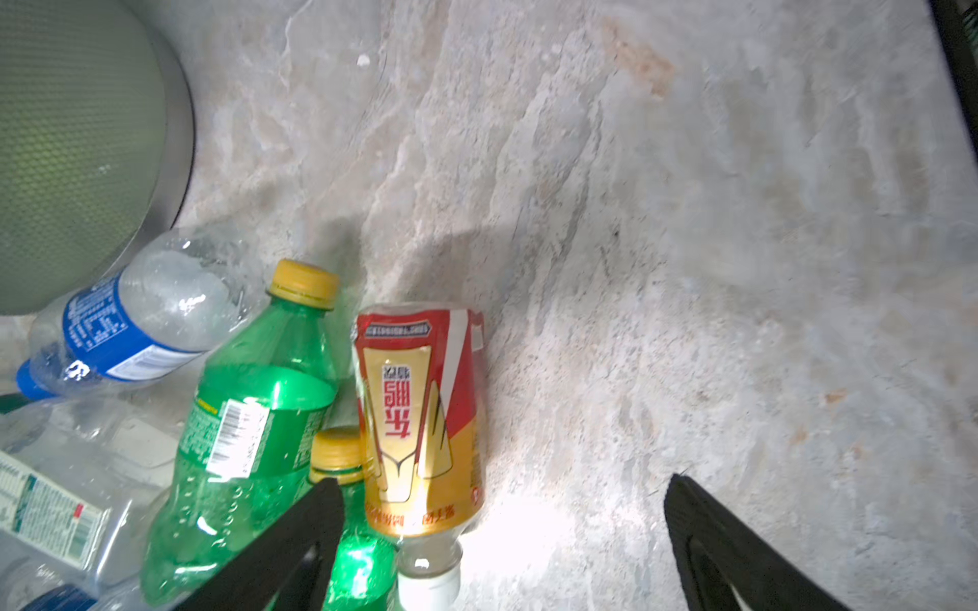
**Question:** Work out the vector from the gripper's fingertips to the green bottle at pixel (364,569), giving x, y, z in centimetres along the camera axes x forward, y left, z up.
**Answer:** (6.7, 6.3, -6.8)

